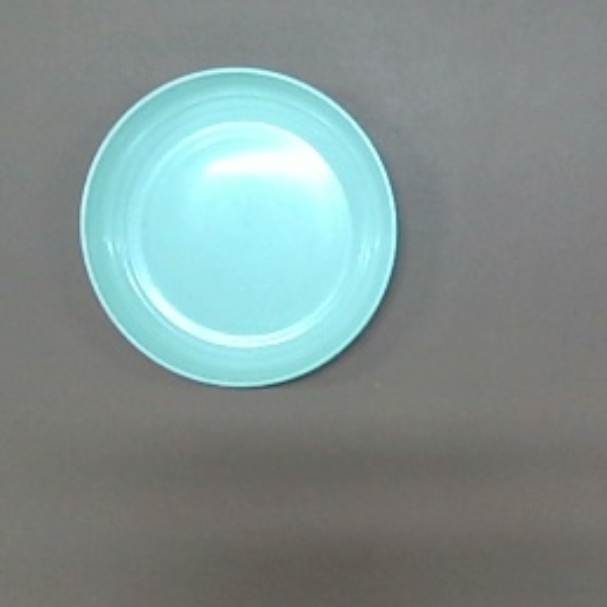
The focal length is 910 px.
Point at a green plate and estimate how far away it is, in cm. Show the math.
Pixel: (237, 212)
Edge pixels: (237, 69), (237, 385)
Span in pixels = 385 − 69 = 316 px
True span ≈ 19.7 cm
Distance = focal length × true span / span in pixels = 910 × 19.7 / 316 = 56.7 cm
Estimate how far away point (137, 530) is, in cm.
61.4
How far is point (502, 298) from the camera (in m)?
0.593
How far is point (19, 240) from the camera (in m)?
0.591
